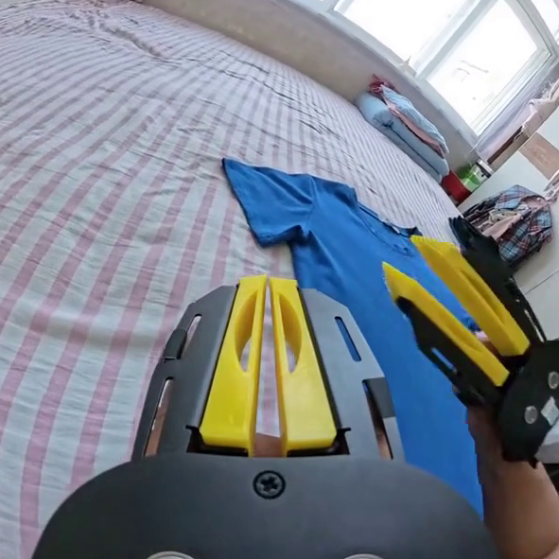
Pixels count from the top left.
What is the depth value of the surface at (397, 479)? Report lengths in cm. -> 4.6
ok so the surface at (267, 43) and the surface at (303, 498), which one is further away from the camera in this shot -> surface at (267, 43)
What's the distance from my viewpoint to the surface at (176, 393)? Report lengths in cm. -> 7.0
